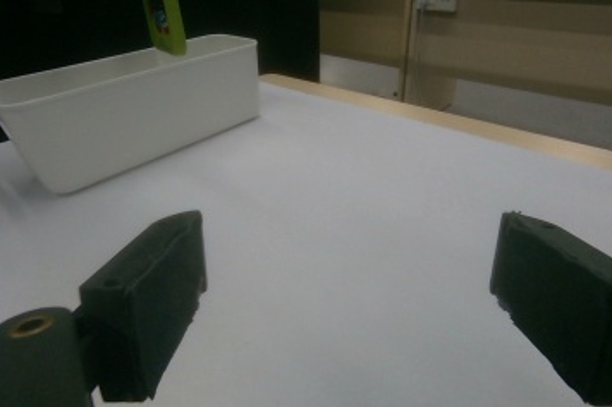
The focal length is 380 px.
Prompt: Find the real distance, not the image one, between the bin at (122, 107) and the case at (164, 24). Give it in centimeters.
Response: 10.3 centimeters

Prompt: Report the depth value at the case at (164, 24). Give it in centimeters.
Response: 39.1 centimeters

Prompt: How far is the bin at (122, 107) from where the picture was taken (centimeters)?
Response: 36.3 centimeters

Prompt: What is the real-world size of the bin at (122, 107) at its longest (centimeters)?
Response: 25.5 centimeters

